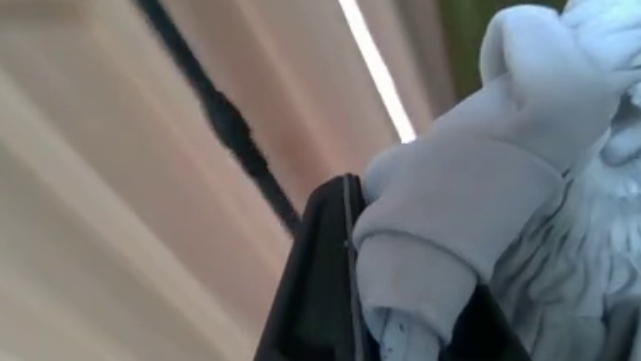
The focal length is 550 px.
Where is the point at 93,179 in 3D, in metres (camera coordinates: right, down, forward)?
(-0.317, 0.000, 0.774)

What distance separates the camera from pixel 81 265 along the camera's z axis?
90.8 cm

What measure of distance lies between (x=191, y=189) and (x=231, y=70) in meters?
0.21

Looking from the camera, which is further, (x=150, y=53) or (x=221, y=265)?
(x=221, y=265)

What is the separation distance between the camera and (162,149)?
30.99 inches

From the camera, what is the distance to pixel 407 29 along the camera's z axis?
2.187 ft

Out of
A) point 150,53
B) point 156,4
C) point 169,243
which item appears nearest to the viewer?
point 156,4

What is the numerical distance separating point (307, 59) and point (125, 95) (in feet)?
0.79

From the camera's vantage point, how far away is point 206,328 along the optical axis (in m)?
1.09

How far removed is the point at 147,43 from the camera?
2.222ft

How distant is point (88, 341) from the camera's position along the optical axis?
1.01 meters

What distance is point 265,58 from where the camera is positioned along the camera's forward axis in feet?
2.45

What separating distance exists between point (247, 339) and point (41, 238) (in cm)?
43.5

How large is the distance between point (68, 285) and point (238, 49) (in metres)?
0.51

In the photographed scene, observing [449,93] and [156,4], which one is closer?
[156,4]

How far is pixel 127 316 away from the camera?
1.00m

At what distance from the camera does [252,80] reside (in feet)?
2.46

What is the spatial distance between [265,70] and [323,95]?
84mm

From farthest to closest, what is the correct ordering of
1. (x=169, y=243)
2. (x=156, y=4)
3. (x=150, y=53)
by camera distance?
(x=169, y=243)
(x=150, y=53)
(x=156, y=4)

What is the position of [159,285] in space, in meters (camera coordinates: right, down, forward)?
(-0.293, 0.193, 0.991)

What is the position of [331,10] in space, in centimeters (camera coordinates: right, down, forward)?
(1.3, -19.7, 65.7)

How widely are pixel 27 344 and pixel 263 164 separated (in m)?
0.70
